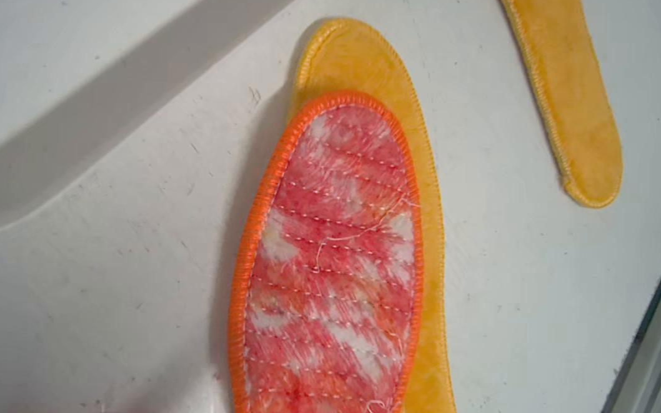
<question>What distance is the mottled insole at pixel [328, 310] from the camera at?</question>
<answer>I'd say 0.160m.</answer>
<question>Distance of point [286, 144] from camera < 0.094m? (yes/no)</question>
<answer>no</answer>
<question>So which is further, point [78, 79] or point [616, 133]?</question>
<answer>Point [616, 133] is the more distant one.</answer>
